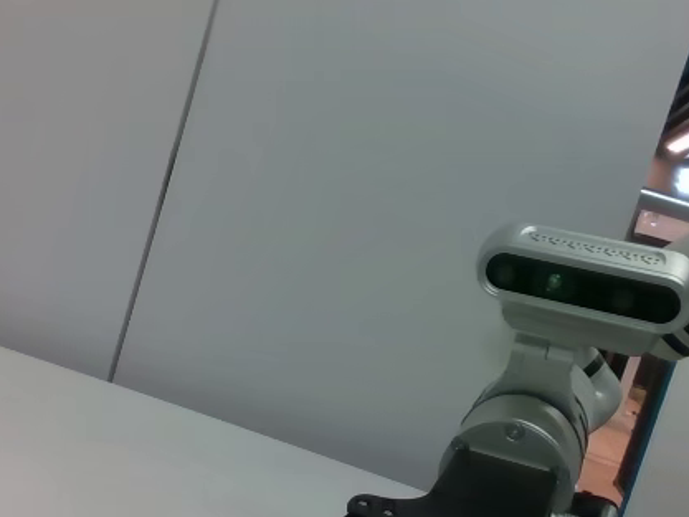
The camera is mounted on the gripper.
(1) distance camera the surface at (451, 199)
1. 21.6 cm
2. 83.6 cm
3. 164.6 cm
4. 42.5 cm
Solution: 2
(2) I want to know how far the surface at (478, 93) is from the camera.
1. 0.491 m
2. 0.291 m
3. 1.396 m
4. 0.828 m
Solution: 4
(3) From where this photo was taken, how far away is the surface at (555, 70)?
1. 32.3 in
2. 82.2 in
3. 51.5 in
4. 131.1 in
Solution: 1
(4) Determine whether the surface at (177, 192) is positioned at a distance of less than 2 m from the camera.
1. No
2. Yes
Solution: 2
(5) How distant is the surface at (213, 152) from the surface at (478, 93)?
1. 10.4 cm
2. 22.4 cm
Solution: 2
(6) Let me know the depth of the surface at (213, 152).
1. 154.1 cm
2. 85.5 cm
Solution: 2
